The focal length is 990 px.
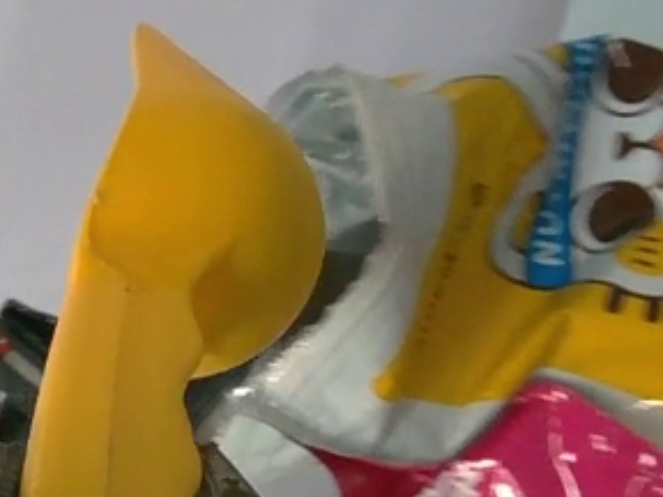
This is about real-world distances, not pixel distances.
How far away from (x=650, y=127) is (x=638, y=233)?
3.7 centimetres

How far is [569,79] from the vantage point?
1.133 ft

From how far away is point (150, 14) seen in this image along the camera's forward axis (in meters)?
0.858

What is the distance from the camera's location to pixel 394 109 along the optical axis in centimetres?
30.2

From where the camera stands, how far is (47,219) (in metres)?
0.814

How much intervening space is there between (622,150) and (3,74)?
601 mm

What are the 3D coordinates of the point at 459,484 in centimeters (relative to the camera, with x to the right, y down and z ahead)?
(4.2, 8.0, 34.6)

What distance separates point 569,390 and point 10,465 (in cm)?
24.3

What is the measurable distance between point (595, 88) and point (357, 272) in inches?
4.54

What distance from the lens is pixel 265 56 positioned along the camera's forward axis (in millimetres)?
886

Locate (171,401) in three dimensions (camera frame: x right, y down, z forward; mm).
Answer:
(-22, 21, 133)

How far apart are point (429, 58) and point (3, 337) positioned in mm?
600

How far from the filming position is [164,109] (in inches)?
7.22

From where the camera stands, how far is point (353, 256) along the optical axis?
0.292 metres

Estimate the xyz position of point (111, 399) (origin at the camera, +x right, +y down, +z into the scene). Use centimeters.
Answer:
(-2.9, 2.0, 12.8)

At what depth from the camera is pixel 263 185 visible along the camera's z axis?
186 millimetres

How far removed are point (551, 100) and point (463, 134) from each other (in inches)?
1.76

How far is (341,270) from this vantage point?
0.294m
